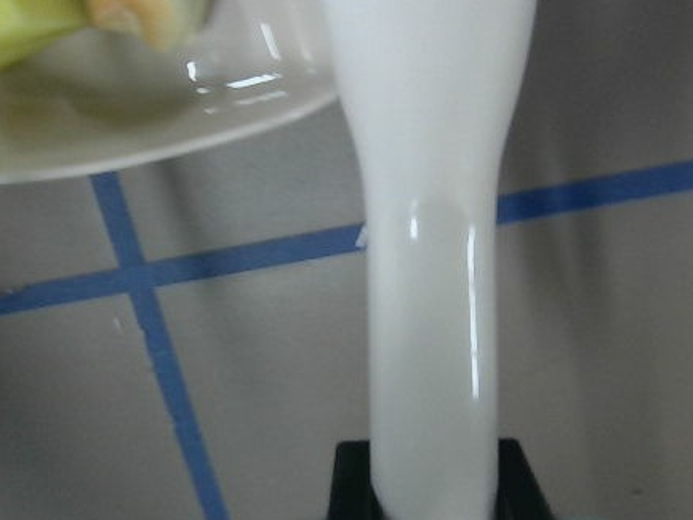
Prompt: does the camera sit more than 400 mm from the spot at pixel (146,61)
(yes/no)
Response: No.

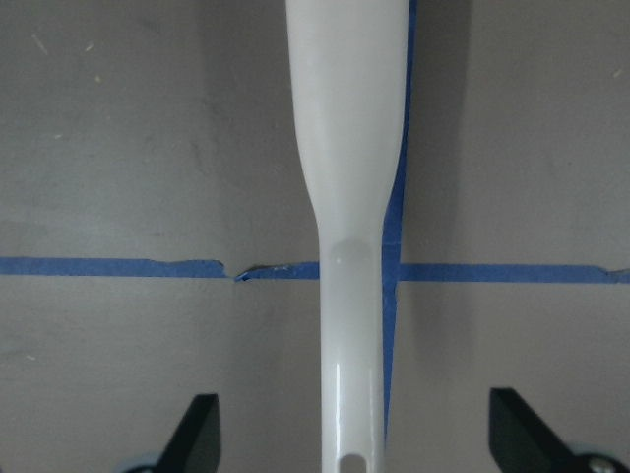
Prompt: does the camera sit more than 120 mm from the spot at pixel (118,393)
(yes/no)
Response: Yes.

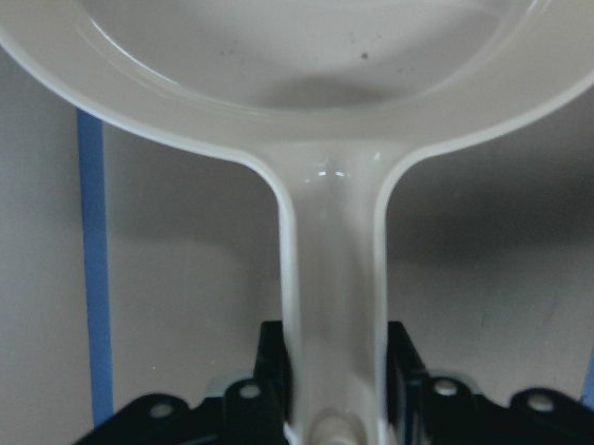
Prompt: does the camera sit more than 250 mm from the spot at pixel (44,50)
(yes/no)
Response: No.

